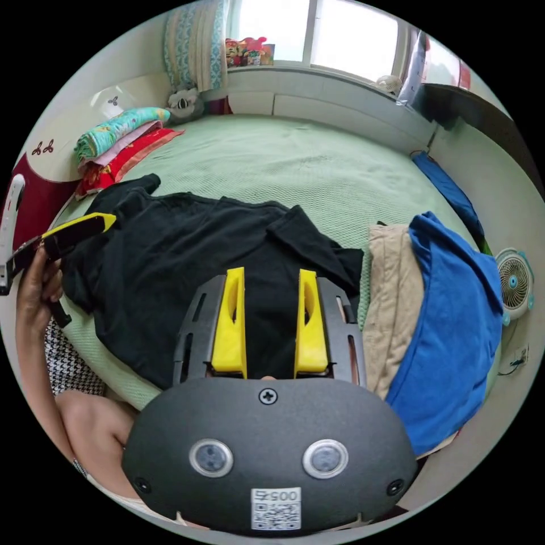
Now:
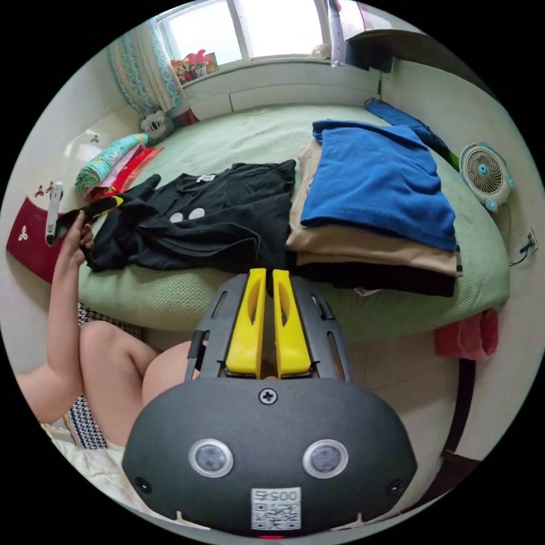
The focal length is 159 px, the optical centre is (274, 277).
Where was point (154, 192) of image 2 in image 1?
[143, 208]
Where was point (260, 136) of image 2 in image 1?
[306, 166]
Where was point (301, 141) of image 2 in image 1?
[359, 198]
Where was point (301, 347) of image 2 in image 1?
moved
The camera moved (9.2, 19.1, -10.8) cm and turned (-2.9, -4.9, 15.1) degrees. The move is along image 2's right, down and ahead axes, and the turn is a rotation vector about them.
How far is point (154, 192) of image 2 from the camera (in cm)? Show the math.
Same point in image 1: (143, 208)
Lens distortion: too large to triangulate
Depth by eye ≈ 41.7 cm
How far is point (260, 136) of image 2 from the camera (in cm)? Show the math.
Same point in image 1: (306, 166)
Lens distortion: too large to triangulate
Depth by eye ≈ 48.3 cm
